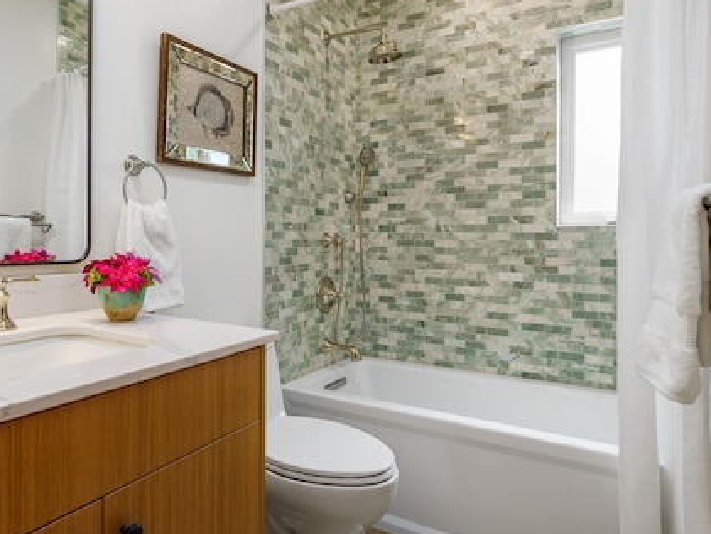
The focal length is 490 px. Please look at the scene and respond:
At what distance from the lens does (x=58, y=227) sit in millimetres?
1238

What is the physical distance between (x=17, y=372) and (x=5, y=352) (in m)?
0.07

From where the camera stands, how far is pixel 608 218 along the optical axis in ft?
7.98

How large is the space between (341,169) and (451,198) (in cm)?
61

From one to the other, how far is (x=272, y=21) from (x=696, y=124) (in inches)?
63.2

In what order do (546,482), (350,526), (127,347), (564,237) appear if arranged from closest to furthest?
(127,347) → (350,526) → (546,482) → (564,237)

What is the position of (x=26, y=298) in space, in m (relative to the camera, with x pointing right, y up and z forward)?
(-0.84, -0.08, 1.16)

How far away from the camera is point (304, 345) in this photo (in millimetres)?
2446

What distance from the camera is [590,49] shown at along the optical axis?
2.45 m

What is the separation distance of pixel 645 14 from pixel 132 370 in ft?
5.96

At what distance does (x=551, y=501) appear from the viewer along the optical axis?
1820 millimetres

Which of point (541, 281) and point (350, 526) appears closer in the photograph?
point (350, 526)

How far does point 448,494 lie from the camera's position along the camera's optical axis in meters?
1.97

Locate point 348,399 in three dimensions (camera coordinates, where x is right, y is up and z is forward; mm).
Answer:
(-41, -552, 2121)

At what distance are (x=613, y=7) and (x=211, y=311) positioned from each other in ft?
7.24

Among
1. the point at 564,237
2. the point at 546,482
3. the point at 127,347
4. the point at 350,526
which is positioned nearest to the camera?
the point at 127,347

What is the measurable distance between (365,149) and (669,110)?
1535mm

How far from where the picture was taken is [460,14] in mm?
2552

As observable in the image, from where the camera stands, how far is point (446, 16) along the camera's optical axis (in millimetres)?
2581

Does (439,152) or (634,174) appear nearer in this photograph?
(634,174)

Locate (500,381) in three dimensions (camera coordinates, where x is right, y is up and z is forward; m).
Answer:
(0.69, -0.55, 2.58)

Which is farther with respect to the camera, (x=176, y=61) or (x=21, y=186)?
(x=176, y=61)

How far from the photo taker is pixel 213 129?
1767 millimetres
